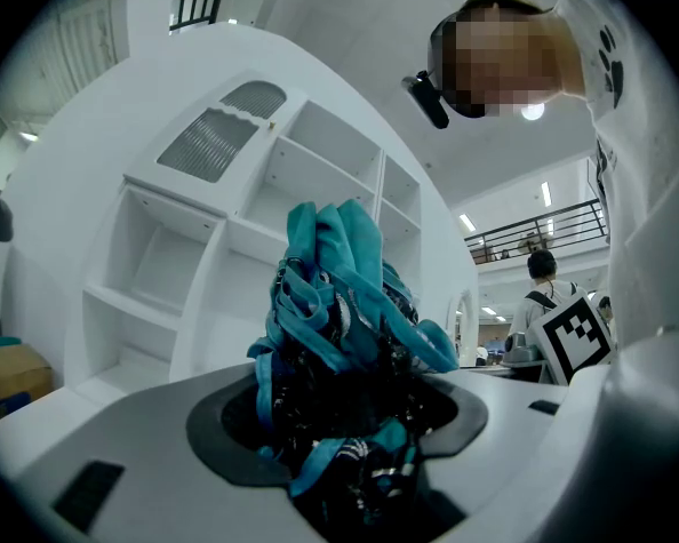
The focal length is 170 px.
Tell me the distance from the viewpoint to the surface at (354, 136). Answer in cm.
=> 70.4 centimetres
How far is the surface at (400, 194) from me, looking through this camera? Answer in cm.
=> 97.0 centimetres
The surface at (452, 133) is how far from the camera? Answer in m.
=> 3.037 metres
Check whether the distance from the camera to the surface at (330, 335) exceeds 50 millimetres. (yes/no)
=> yes
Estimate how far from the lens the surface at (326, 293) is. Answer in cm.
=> 9.9 centimetres
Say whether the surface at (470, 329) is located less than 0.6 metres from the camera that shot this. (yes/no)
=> no
